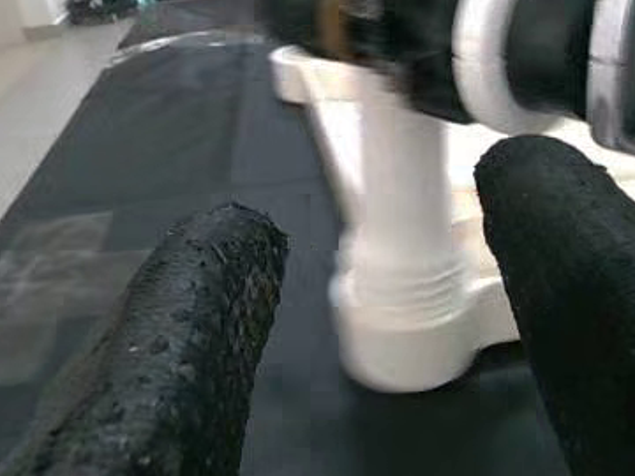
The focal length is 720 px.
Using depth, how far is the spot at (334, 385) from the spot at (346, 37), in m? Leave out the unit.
0.144
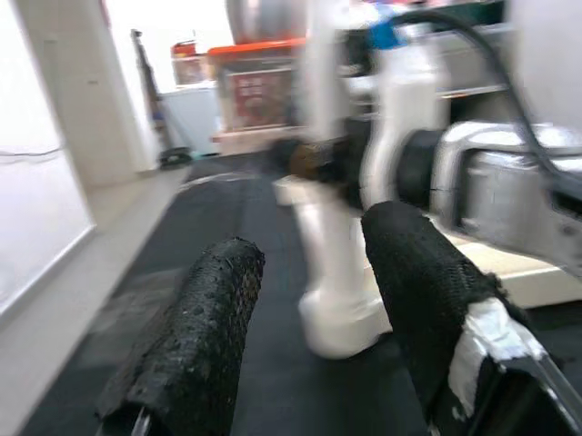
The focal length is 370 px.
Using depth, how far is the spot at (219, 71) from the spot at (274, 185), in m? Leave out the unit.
0.642
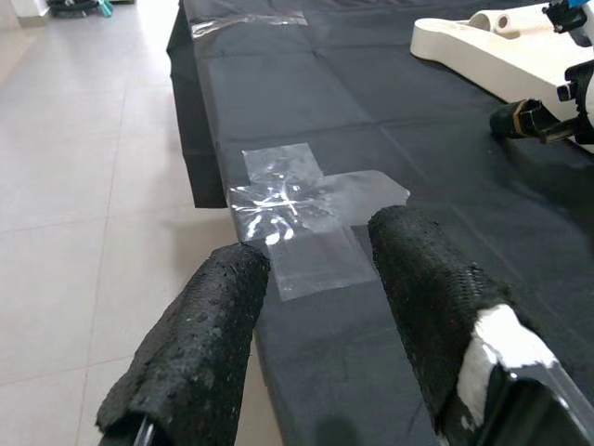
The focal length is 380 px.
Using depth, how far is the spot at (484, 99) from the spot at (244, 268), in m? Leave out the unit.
0.363
